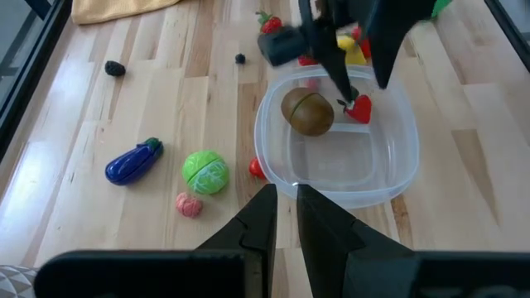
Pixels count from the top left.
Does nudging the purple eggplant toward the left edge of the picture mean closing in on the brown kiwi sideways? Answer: no
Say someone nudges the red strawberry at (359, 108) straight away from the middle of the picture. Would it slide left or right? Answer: right
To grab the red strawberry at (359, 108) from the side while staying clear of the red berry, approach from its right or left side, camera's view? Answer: right
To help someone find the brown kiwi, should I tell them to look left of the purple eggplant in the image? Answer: no
